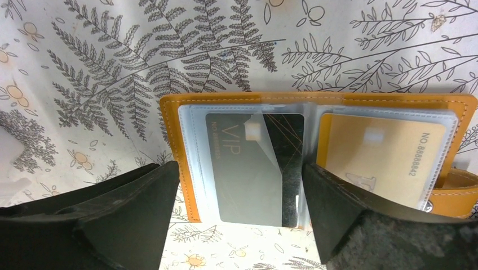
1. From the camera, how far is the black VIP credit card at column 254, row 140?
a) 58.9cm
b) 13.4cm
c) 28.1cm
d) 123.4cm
b)
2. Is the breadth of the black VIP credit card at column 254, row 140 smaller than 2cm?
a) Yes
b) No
b)
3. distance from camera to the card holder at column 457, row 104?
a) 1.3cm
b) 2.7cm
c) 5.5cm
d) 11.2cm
d)
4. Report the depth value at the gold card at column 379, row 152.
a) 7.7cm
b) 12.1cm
b)
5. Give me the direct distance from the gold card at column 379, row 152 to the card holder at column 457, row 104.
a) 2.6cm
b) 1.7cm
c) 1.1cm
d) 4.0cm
d)
